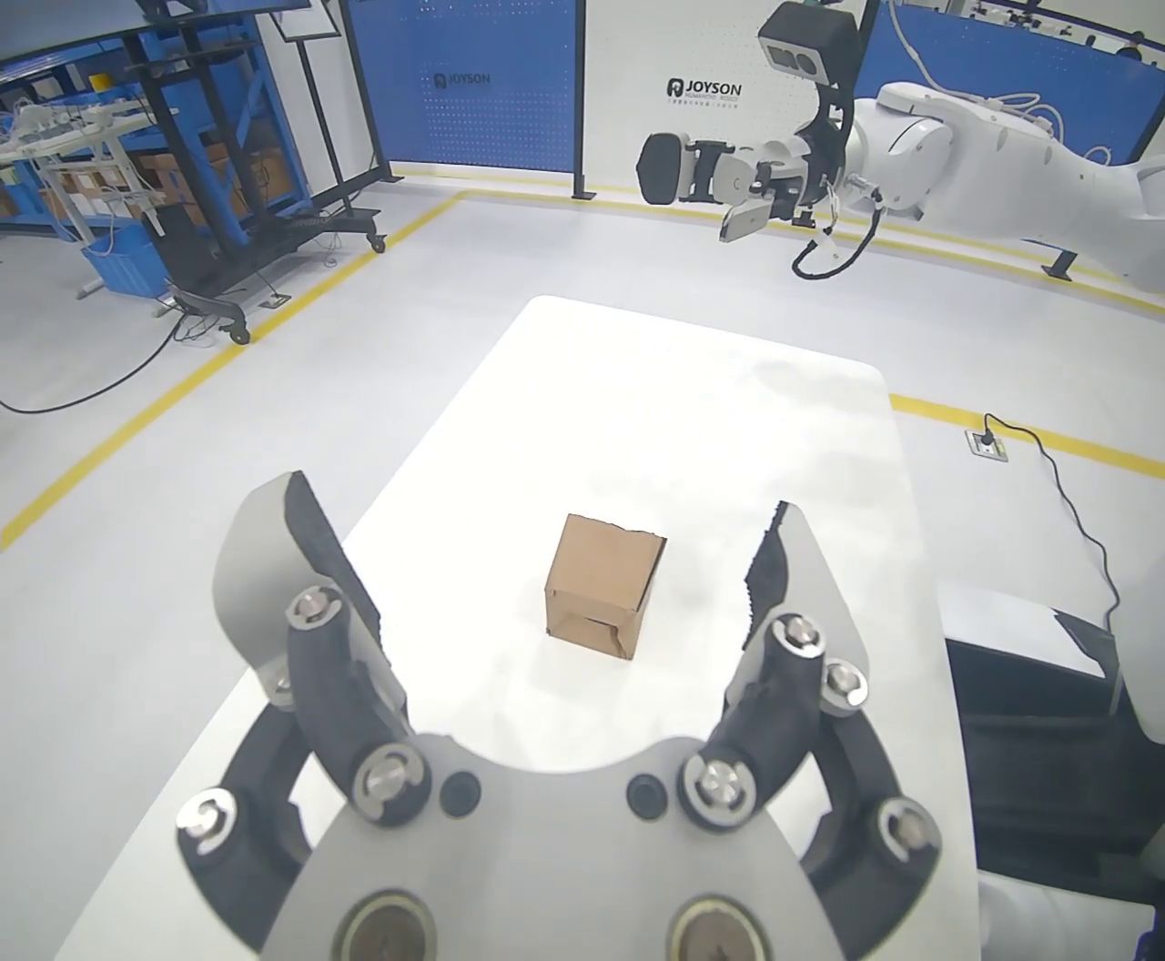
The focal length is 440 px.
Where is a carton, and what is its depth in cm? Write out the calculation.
Location: (603, 585)
Endpoints: (550, 571), (646, 598)
Span in pixels = √((646 - 550)² + (598 - 571)²) = 100 px
Physical span ≈ 7.5 cm
Distance = focal length × physical span / span in pixels = 440 × 7.5 / 100 = 33.0 cm
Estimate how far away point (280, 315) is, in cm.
194.6
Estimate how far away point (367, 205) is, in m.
2.92
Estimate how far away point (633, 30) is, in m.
2.17
